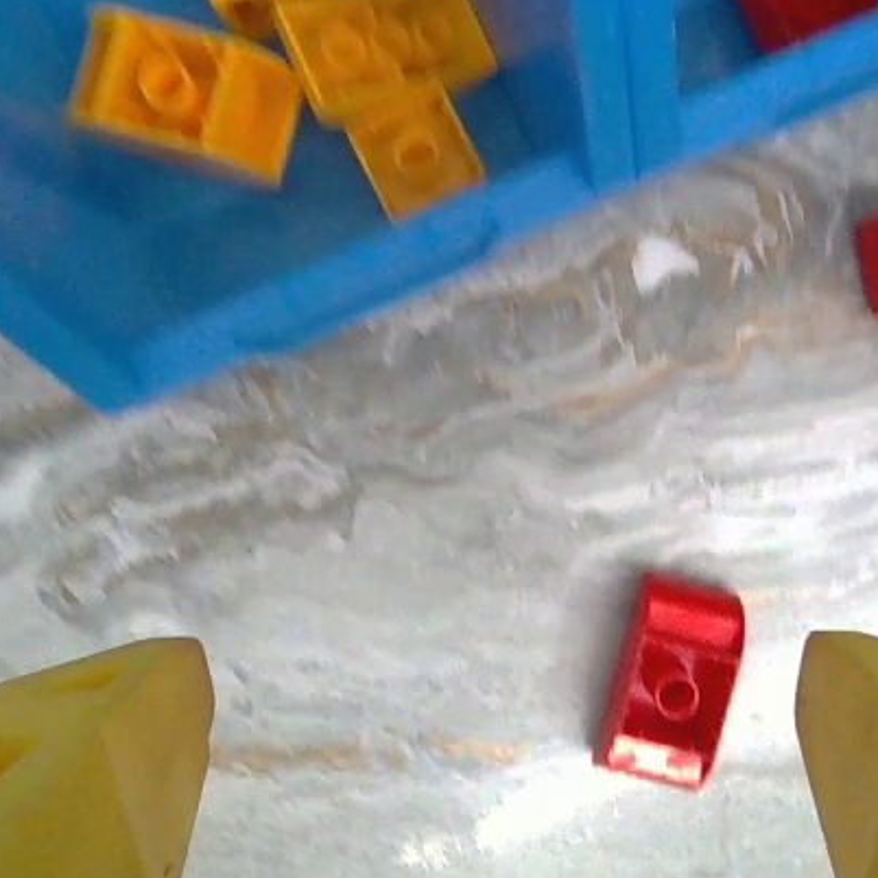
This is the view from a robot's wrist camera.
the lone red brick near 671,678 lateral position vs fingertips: 0.05 metres right
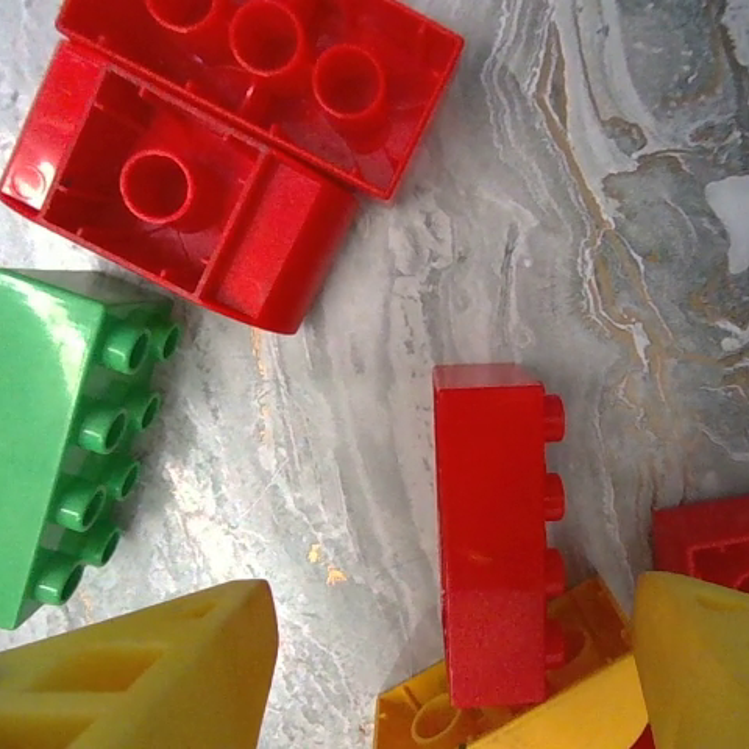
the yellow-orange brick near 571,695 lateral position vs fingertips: 0.02 metres right
